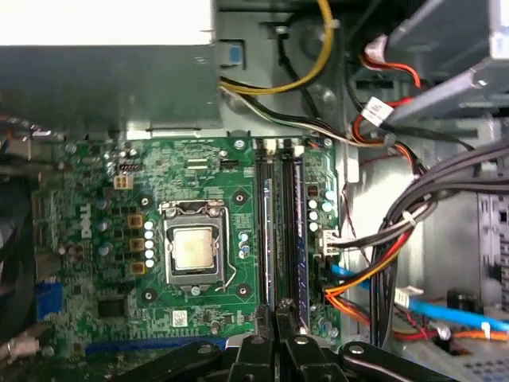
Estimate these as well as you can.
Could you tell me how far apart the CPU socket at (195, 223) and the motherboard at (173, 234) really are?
0.7 in.
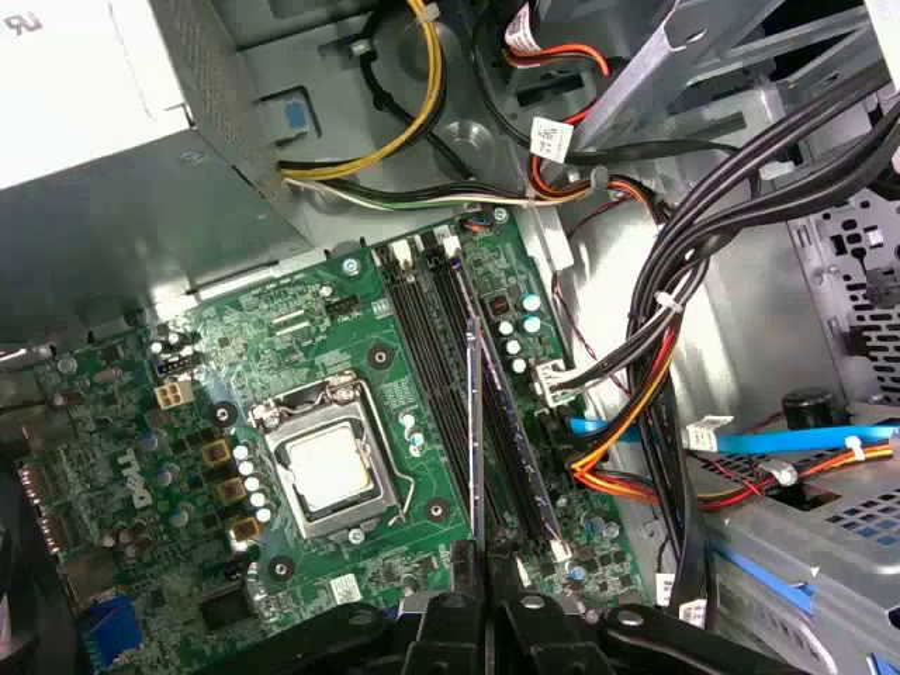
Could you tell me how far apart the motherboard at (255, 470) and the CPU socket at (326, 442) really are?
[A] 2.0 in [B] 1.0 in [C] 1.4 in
C
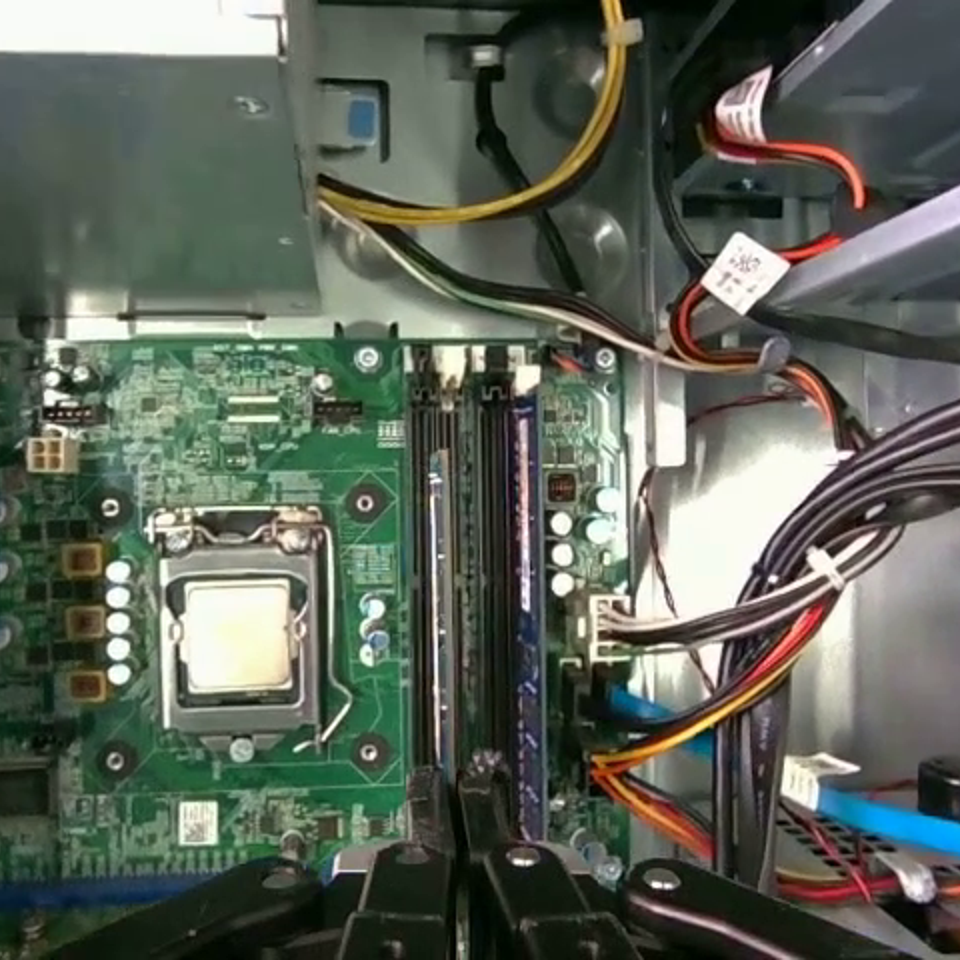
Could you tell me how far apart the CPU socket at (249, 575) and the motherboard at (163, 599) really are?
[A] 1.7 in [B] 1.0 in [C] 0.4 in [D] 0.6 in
B
